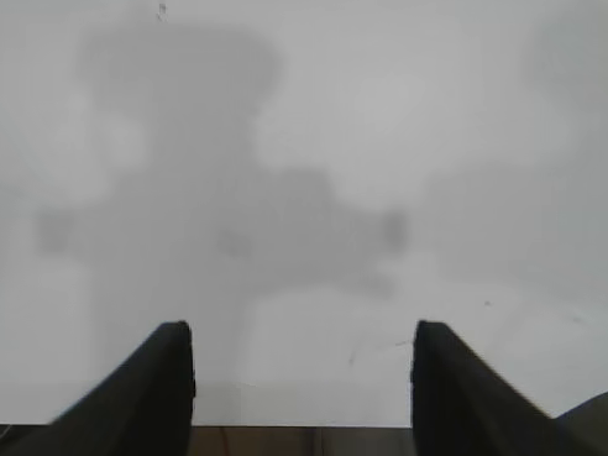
Q: Does the camera see the surface at [425, 69] from a shorter distance than the surface at [510, 438]?
A: No.
Q: How far is the surface at [221, 314] from me, looking through this camera?
A: Roughly 32.0 cm.
Q: Tell me the distance from the viewpoint to the surface at [283, 155].
A: Roughly 30.7 cm.
Q: Need depth of the surface at [409, 255] from the camera.
A: Roughly 31.1 cm.
Q: For this image, is the surface at [194, 335] less than 80 cm away from the camera?
A: Yes.
Q: Straight-line distance, the surface at [221, 314] to the surface at [510, 438]?
A: Roughly 24.9 cm.
Q: Does the surface at [174, 203] lie beyond 20 cm of the camera?
A: Yes.
